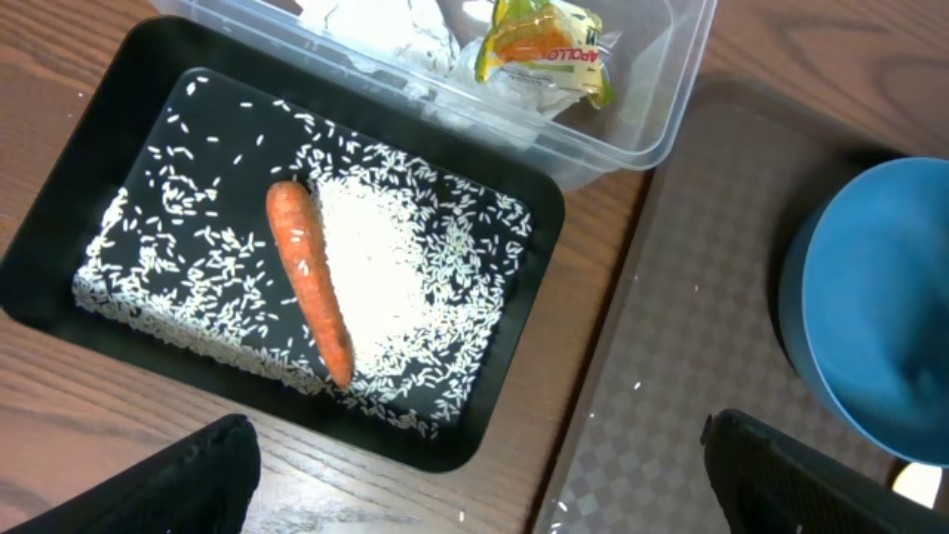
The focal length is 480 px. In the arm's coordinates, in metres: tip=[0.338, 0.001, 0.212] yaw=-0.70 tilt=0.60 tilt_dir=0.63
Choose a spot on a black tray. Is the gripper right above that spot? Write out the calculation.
Black tray: pixel (169, 45)
Spot straight below the gripper: (420, 361)
Offset right in the picture ≈ -0.156 m
Offset up in the picture ≈ 0.189 m
Picture right, in the arm's axes = (cos(yaw), sin(yaw)) = (cos(-0.70), sin(-0.70)) = (0.765, -0.644)
Picture up, in the arm's axes = (-sin(yaw), cos(yaw)) = (0.644, 0.765)
Move = offset right × picture right + offset up × picture up = -0.156 × (0.765, -0.644) + 0.189 × (0.644, 0.765) = (0.002, 0.245) m
Goal = tip + move = (0.338, 0.001) + (0.002, 0.245) = (0.340, 0.246) m
Distance to move = √(0.002² + 0.245²) = 0.245 m
Lined up (within 0.02 m)? 0.245 ≥ 0.02, so no
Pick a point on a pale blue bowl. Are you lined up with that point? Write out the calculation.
Pale blue bowl: pixel (865, 275)
Spot straight below the gripper: (420, 361)
Offset right in the picture ≈ 0.330 m
Offset up in the picture ≈ 0.063 m
Picture right, in the arm's axes = (cos(yaw), sin(yaw)) = (cos(-0.70), sin(-0.70)) = (0.765, -0.644)
Picture up, in the arm's axes = (-sin(yaw), cos(yaw)) = (0.644, 0.765)
Move = offset right × picture right + offset up × picture up = 0.330 × (0.765, -0.644) + 0.063 × (0.644, 0.765) = (0.293, -0.164) m
Goal = tip + move = (0.338, 0.001) + (0.293, -0.164) = (0.631, -0.163) m
Distance to move = √(0.293² + (-0.164)²) = 0.336 m
Lined up (within 0.02 m)? 0.336 ≥ 0.02, so no
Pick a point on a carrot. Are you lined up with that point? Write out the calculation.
Carrot: pixel (291, 208)
Spot straight below the gripper: (420, 361)
Offset right in the picture ≈ -0.080 m
Offset up in the picture ≈ 0.090 m
Picture right, in the arm's axes = (cos(yaw), sin(yaw)) = (cos(-0.70), sin(-0.70)) = (0.765, -0.644)
Picture up, in the arm's axes = (-sin(yaw), cos(yaw)) = (0.644, 0.765)
Move = offset right × picture right + offset up × picture up = -0.080 × (0.765, -0.644) + 0.090 × (0.644, 0.765) = (-0.003, 0.120) m
Goal = tip + move = (0.338, 0.001) + (-0.003, 0.120) = (0.335, 0.121) m
Distance to move = √((-0.003)² + 0.120²) = 0.120 m
Lined up (within 0.02 m)? 0.120 ≥ 0.02, so no
